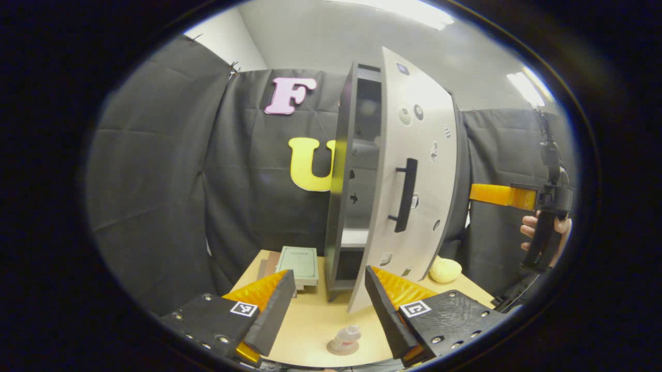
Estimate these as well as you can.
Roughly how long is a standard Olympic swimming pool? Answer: 50 metres
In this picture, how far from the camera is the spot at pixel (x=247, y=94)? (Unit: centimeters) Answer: about 87.2 cm
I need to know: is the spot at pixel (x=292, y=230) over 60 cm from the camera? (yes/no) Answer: yes
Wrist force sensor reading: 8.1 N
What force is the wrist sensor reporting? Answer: The wrist sensor is reporting 8.1 N.
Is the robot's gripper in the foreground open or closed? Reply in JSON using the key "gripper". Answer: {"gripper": "open"}
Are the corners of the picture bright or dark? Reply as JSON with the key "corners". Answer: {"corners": "dark"}
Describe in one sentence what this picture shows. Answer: A fisheye view shows a gripper facing a tall grey cabinet with a pale door on a light wooden table, with black curtains and large decorative letters behind it.
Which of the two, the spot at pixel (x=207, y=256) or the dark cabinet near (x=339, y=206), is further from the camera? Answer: the spot at pixel (x=207, y=256)
